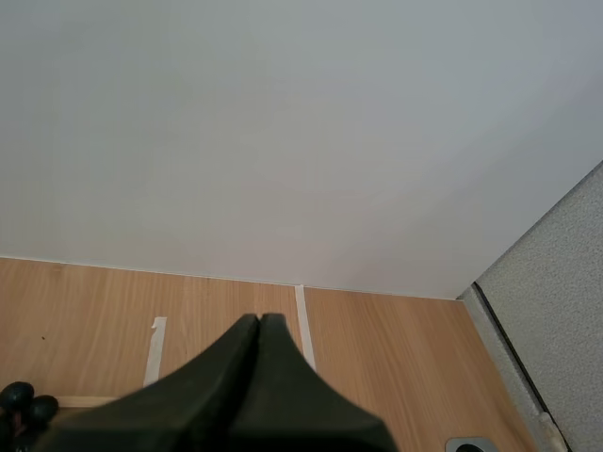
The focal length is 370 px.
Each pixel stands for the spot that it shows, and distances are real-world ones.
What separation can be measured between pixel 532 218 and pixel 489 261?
0.282 ft

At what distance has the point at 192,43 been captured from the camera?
0.252 meters

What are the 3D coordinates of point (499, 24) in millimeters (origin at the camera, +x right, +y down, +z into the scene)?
(145, -151, 267)

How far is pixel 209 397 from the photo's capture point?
0.197ft

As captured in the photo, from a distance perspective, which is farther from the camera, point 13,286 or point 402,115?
point 13,286

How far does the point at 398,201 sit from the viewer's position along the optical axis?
1.284ft

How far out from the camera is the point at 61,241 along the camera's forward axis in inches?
14.86

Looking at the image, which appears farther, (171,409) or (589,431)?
(589,431)

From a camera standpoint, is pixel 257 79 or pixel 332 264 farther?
pixel 332 264

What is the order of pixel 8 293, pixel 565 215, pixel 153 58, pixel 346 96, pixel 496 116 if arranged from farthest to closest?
pixel 565 215 > pixel 8 293 > pixel 496 116 > pixel 346 96 > pixel 153 58

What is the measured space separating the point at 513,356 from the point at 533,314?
70mm

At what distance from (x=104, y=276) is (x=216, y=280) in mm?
124

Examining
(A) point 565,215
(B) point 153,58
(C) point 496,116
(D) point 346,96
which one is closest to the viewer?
(B) point 153,58

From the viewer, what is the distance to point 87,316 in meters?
0.368

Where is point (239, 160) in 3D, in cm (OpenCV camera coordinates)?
(-5.8, -6.2, 32.8)

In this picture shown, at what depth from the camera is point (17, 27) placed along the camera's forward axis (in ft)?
0.764

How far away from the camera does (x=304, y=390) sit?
68mm

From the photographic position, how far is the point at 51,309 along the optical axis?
36.2 centimetres

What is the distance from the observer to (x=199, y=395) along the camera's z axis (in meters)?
0.060

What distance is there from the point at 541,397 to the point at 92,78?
1.873 feet

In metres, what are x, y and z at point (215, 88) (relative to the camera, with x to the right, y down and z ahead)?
(-0.068, -0.107, 0.277)

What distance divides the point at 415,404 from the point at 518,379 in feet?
0.504

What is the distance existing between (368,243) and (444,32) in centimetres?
23.8
